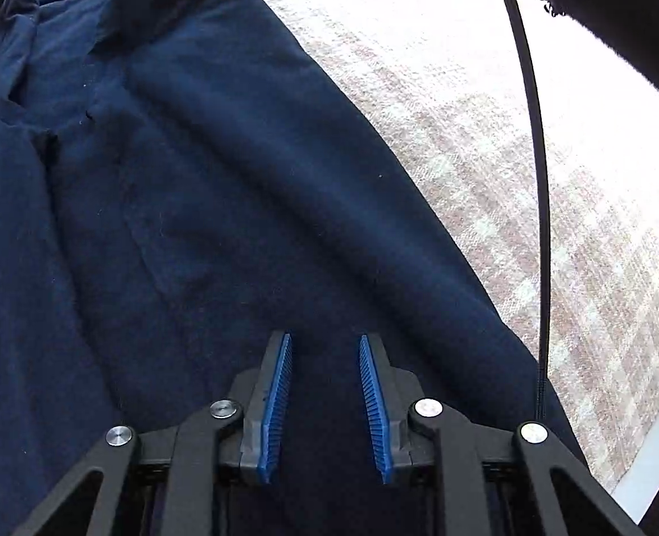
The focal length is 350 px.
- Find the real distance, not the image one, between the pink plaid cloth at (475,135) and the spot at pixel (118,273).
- 20.5 centimeters
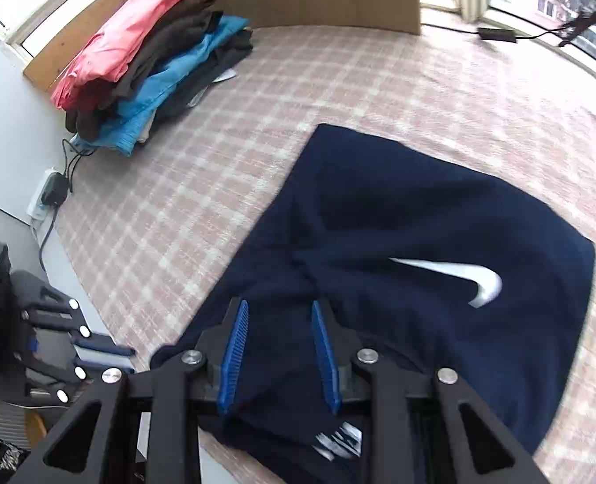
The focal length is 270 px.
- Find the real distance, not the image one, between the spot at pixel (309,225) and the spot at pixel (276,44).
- 30.9 centimeters
